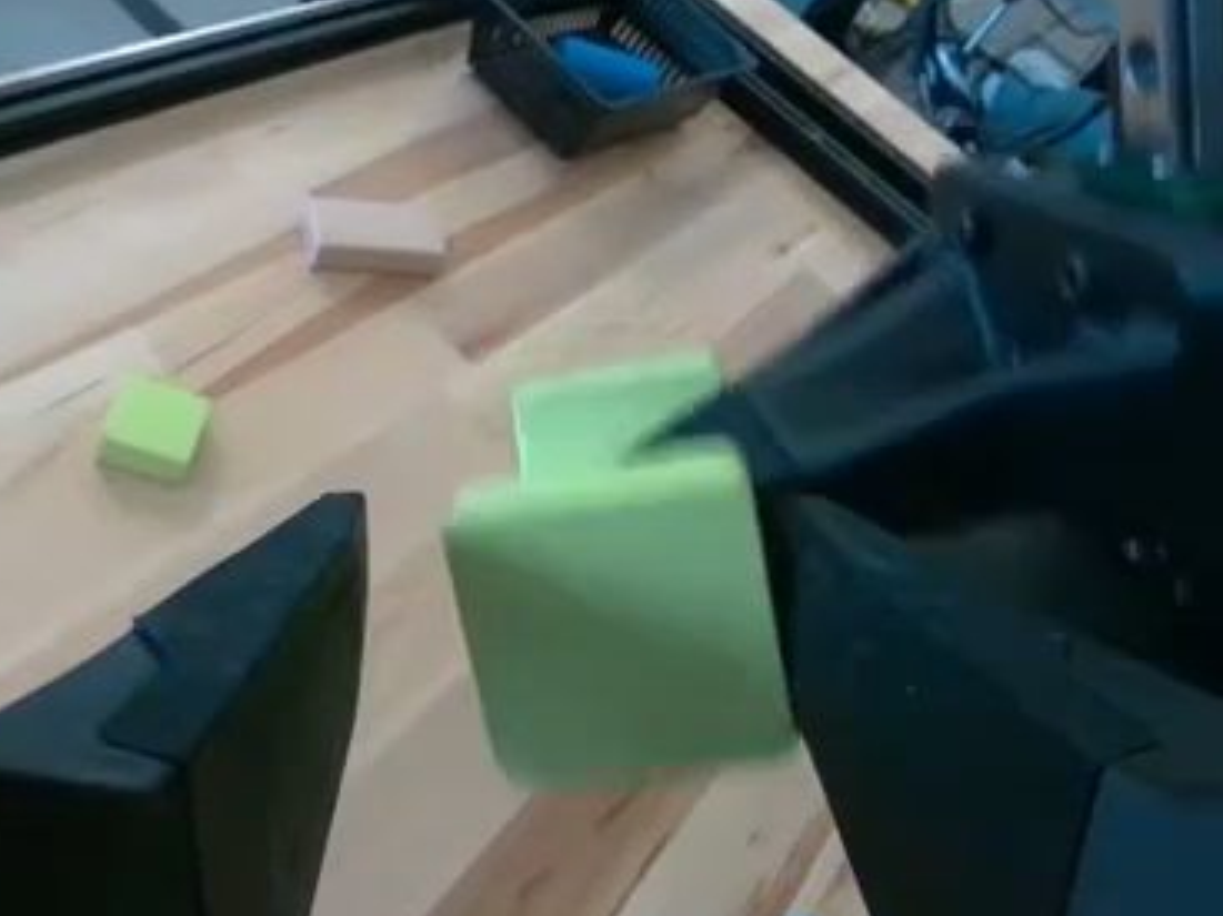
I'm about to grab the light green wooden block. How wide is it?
Roughly 3.0cm.
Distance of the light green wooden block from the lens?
Roughly 10.8cm.
